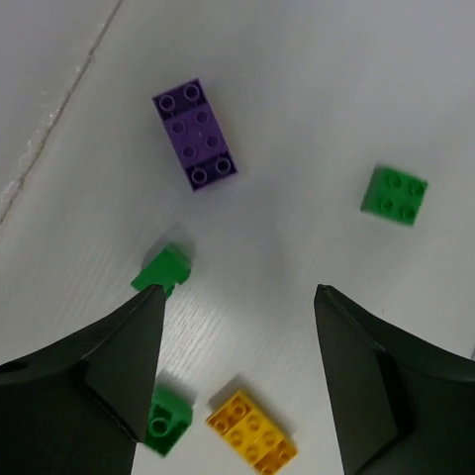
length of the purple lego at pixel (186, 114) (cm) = 6
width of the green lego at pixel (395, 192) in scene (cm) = 4
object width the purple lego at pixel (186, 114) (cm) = 3
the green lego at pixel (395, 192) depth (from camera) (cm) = 25
